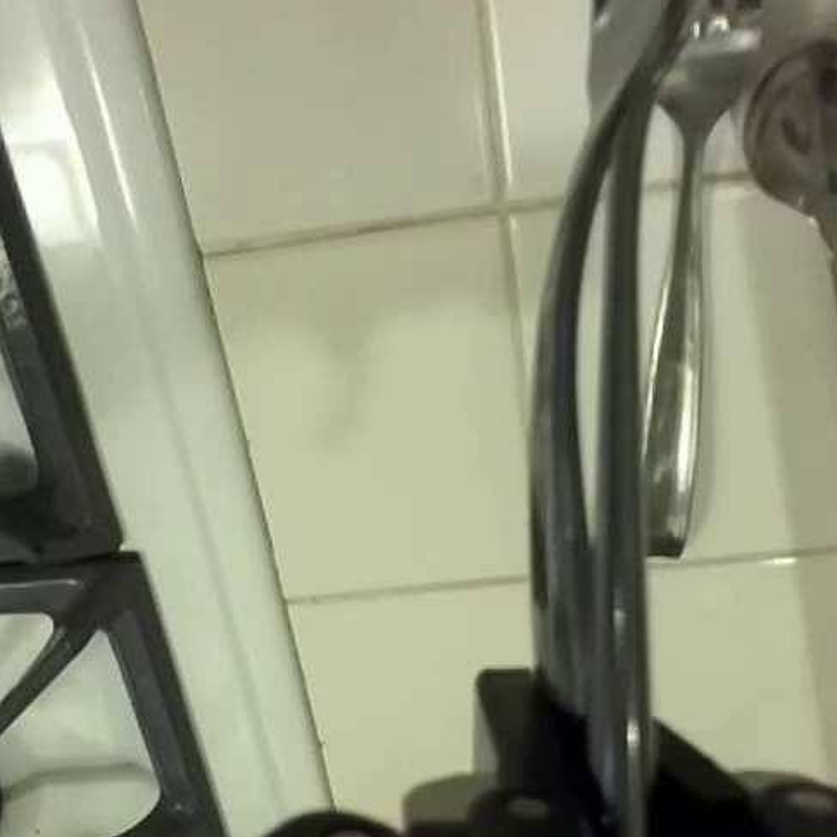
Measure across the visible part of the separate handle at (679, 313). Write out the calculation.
Actual size ≈ 12.0 cm
Endpoints: (665, 557), (690, 133)
Size in the image = √((690 - 665)² + (557 - 133)²) = 425 px
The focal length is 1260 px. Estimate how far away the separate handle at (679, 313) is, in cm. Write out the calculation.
Distance = focal length × actual size / size in the image = 1260 × 12.0 / 425 = 35.6 cm
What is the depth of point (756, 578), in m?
0.381
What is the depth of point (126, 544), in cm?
40.9
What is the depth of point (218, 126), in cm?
32.0
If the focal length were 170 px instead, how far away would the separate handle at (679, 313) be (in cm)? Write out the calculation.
Distance = focal length × actual size / size in the image = 170 × 12.0 / 425 = 4.8 cm
